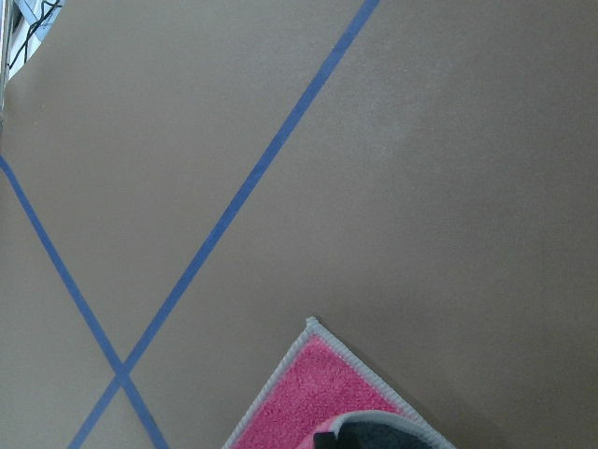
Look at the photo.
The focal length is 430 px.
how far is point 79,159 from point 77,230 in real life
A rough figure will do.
In the real scene, point 77,230 and point 79,159 are separated by 0.07 metres, point to point.
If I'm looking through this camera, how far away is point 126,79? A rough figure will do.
Point 126,79 has a depth from the camera of 0.40 metres.
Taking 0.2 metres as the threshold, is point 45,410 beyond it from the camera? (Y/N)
Y
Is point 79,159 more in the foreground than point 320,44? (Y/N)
N
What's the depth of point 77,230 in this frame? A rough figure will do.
The z-distance from the camera to point 77,230 is 0.39 metres.
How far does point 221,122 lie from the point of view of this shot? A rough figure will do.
The camera depth at point 221,122 is 0.32 metres.
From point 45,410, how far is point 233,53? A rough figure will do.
The estimated distance from point 233,53 to point 45,410 is 0.33 metres.
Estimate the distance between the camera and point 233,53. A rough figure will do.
From where the picture was taken, point 233,53 is about 0.33 metres away.
